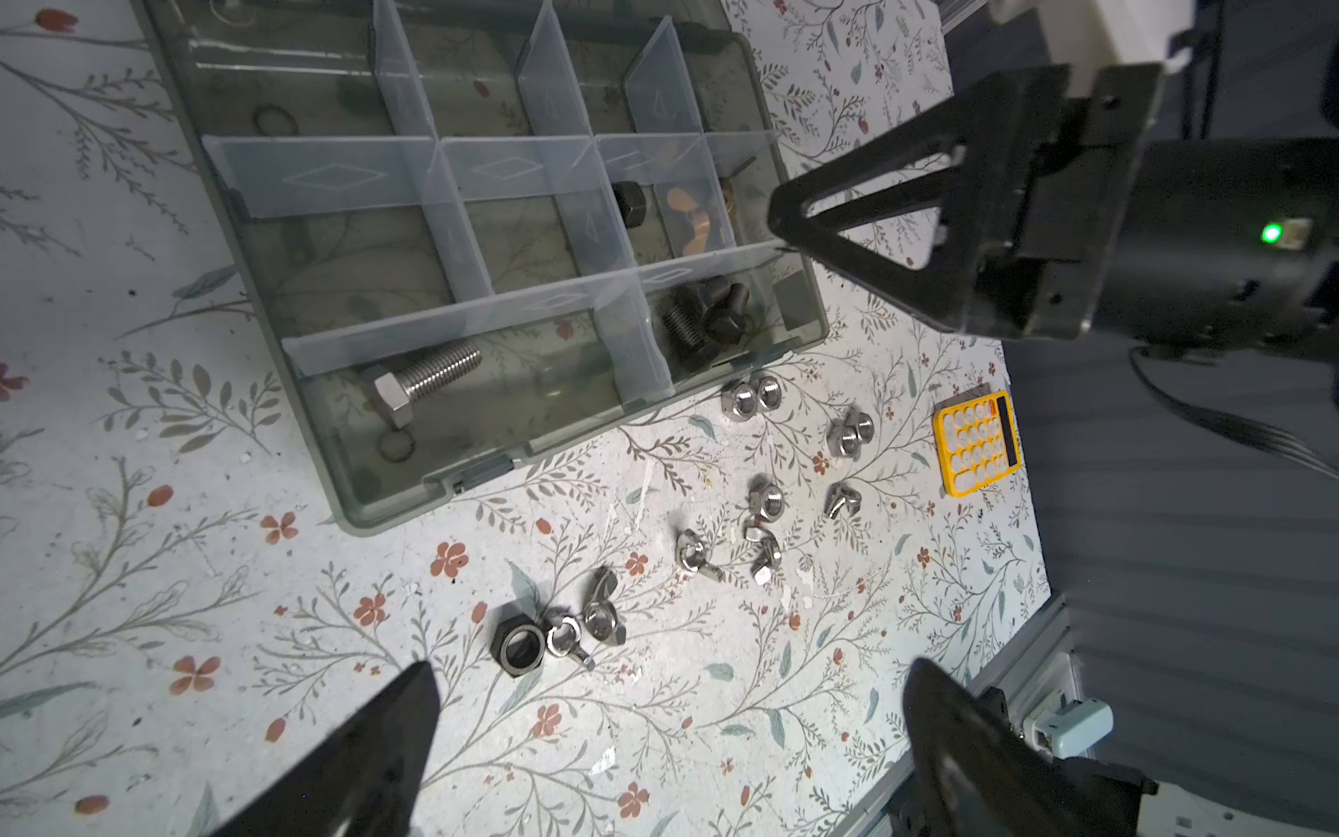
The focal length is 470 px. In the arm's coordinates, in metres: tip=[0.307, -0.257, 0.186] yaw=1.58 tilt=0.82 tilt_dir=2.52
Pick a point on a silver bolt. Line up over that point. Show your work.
Silver bolt: pixel (397, 388)
Spot straight below the gripper: (483, 579)
Error right in the image ≈ -0.045 m
Error up in the image ≈ 0.081 m
Image right, in the arm's axes = (cos(yaw), sin(yaw)) = (cos(1.58), sin(1.58)) = (-0.009, 1.000)
Image up, in the arm's axes = (-sin(yaw), cos(yaw)) = (-1.000, -0.009)
Move = error right * image right + error up * image up = -0.045 * (-0.009, 1.000) + 0.081 * (-1.000, -0.009) = (-0.081, -0.046) m
Goal = tip + move = (0.307, -0.257) + (-0.081, -0.046) = (0.226, -0.303) m
Distance to move = sqrt((-0.081)^2 + (-0.046)^2) = 0.093 m
Lined up before the move (within 0.02 m)? 0.093 >= 0.02, so no
